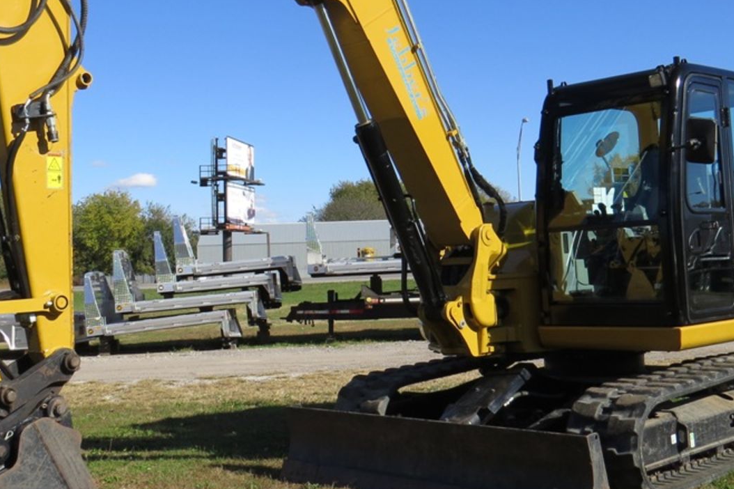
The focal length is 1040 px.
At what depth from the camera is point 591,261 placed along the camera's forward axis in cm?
804

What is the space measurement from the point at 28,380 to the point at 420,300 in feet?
11.8

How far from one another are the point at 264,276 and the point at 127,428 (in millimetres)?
10939

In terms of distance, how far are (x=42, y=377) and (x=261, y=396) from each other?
25.0ft

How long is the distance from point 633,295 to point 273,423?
455 cm

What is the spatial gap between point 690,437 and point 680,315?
85 cm

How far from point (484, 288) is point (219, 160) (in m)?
25.9

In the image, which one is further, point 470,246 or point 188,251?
point 188,251

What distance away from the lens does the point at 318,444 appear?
8061 millimetres

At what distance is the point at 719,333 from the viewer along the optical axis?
7.93 metres

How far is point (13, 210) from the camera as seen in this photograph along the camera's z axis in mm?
5729

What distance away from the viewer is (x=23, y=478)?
526 cm

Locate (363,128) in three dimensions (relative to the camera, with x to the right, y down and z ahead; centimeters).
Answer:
(-3, -91, 817)

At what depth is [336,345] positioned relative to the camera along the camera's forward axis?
2029 centimetres

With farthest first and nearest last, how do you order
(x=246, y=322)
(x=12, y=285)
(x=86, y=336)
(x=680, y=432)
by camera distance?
(x=246, y=322) → (x=86, y=336) → (x=680, y=432) → (x=12, y=285)

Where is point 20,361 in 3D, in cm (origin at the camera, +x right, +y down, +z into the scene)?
(-197, 66, 590)

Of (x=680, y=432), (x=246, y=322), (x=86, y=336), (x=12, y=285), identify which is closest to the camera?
(x=12, y=285)

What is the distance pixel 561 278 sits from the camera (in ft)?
26.8

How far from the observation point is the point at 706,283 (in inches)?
308

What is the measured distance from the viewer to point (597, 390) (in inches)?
292

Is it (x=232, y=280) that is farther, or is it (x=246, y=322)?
(x=246, y=322)

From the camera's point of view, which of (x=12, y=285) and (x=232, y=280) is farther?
(x=232, y=280)

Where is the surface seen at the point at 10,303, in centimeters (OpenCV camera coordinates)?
(-192, 32, 556)
